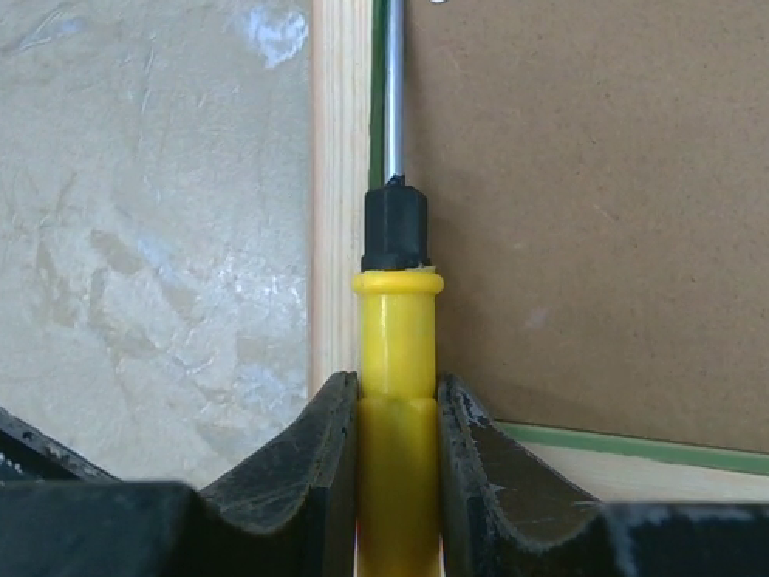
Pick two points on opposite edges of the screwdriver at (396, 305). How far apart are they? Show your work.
Physical size ≈ 1.4 cm
Edges: (359, 305), (434, 305)
Size in the image = 434 − 359 = 75 px
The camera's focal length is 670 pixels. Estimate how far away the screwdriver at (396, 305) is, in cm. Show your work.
Depth = focal length × physical size ÷ size in the image = 670 × 1.4 ÷ 75 = 12.5 cm
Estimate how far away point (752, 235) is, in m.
0.13
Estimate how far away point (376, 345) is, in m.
0.12
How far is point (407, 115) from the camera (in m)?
0.15
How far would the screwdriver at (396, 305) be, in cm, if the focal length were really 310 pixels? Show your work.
Depth = focal length × physical size ÷ size in the image = 310 × 1.4 ÷ 75 = 5.8 cm
